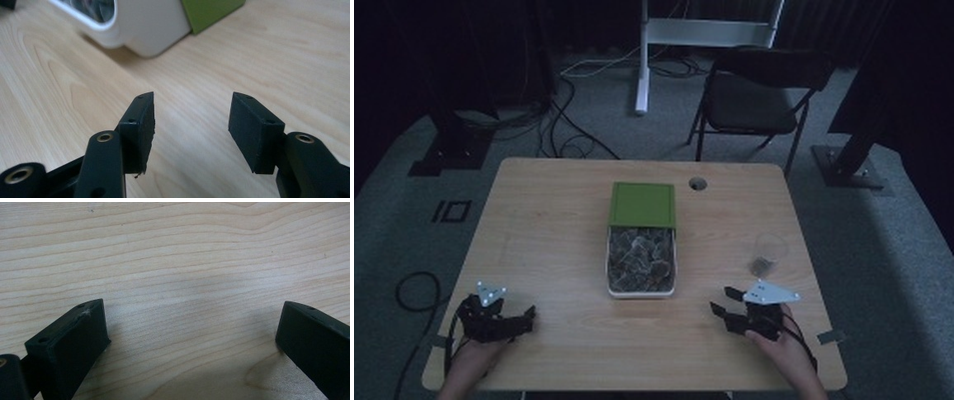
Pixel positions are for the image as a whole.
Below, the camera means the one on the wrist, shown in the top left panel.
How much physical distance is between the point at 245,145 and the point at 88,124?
12.8 centimetres

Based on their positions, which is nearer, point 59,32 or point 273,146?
point 273,146

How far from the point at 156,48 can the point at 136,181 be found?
13.3 cm

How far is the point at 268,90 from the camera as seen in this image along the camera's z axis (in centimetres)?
16.7

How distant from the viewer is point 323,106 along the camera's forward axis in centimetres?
15.2

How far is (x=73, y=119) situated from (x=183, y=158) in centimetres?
10.3

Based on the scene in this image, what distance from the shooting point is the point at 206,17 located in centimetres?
22.2

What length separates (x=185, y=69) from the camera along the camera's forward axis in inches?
7.47

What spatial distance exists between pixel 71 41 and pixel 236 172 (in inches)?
9.79

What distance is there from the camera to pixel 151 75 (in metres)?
0.187

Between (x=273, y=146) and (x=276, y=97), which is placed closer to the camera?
(x=273, y=146)

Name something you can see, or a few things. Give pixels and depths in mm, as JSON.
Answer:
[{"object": "lid", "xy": [211, 11], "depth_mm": 223}]

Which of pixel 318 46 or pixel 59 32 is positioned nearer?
pixel 318 46

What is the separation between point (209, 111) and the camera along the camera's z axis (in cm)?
15.5

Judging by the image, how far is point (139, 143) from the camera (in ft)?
0.236

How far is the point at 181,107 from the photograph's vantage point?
0.159 m

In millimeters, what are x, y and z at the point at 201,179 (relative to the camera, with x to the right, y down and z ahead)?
(18, 55, 121)

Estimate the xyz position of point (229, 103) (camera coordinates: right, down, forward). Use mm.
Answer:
(49, 4, 160)
